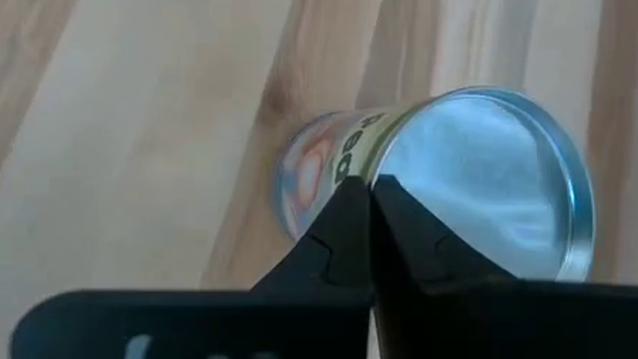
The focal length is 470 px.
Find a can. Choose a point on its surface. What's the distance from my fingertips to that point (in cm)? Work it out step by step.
Where the fingertips would meet: pixel (357, 201), depth ≈ 10.9 cm
Can: pixel (477, 151), depth ≈ 12.7 cm
Forward = object depth - fingertip depth = 12.7 - 10.9 = 1.8 cm
Right of the fingertips ≈ 3.5 cm
Down from the fingertips ≈ -1.0 cm
Total distance = sqrt(forward^2 + right^2 + down^2) = sqrt(1.8^2 + 3.5^2 + (-1.0)^2) = 4.1 cm
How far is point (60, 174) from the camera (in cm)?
16.5
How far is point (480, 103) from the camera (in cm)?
12.7
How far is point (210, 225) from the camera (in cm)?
17.3
